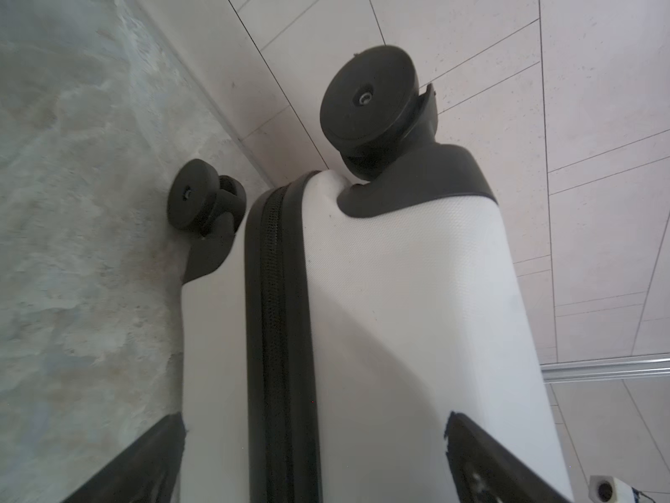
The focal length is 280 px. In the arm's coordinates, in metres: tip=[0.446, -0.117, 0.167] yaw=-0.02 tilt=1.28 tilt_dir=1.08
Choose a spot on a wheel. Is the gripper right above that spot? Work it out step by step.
Wheel: at (196, 184)
Where the gripper would land: (92, 444)
Gap right in the image ≈ -0.006 m (as if seen from straight overhead; perspective puts the point's pixel right of the landing spot)
Gap up in the image ≈ 0.169 m
Image right, in the arm's axes = (cos(yaw), sin(yaw)) = (cos(-0.02), sin(-0.02)) = (1.000, -0.020)
Image up, in the arm's axes = (-sin(yaw), cos(yaw)) = (0.020, 1.000)
Move = gap right × image right + gap up × image up = -0.006 × (1.000, -0.020) + 0.169 × (0.020, 1.000) = (-0.003, 0.169) m
New position = tip + move = (0.446, -0.117) + (-0.003, 0.169) = (0.443, 0.052) m
Distance to move = √((-0.003)² + 0.169²) = 0.169 m
Lined up (within 0.02 m)? 0.169 ≥ 0.02, so no
